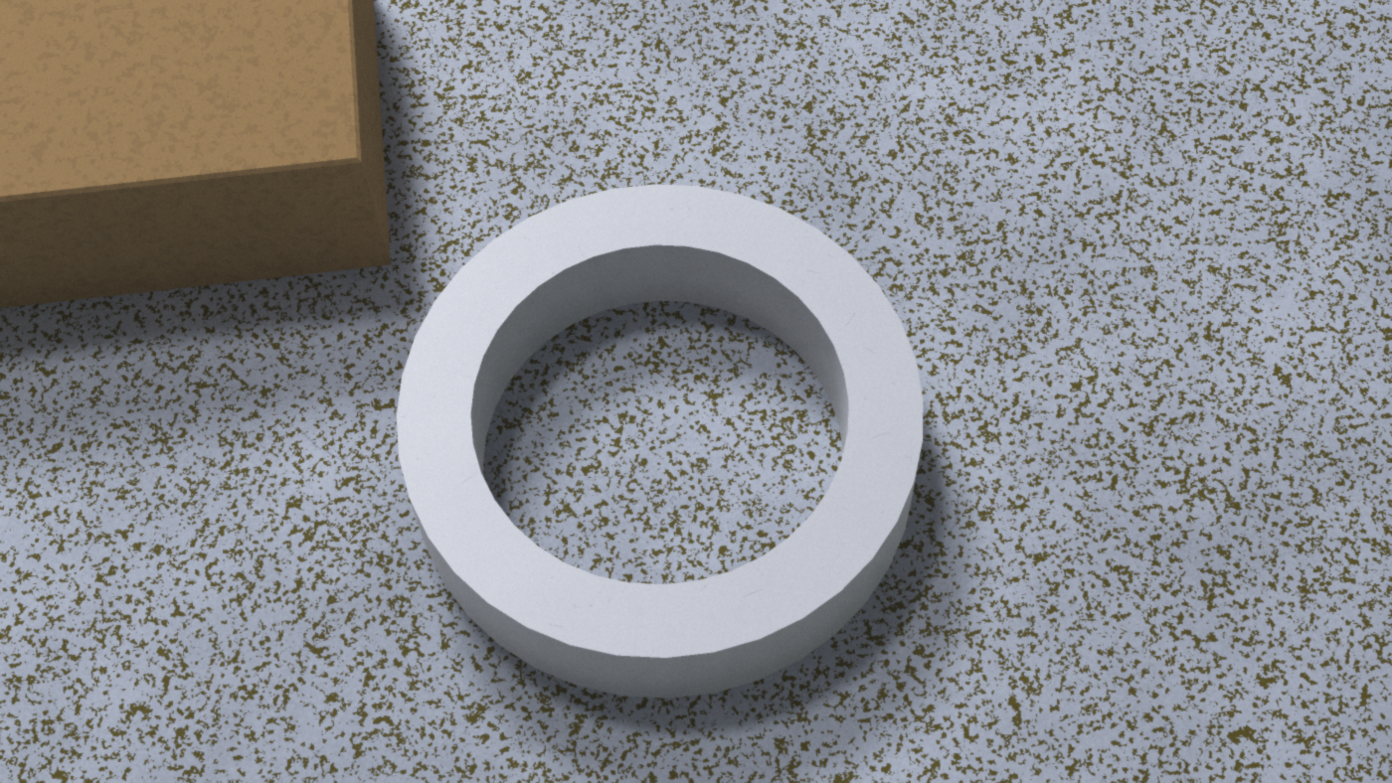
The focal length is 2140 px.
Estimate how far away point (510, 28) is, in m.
0.502
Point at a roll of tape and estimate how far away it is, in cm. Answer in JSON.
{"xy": [642, 265], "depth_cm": 45.4}
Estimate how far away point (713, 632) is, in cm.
40.8
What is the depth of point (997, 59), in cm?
49.6
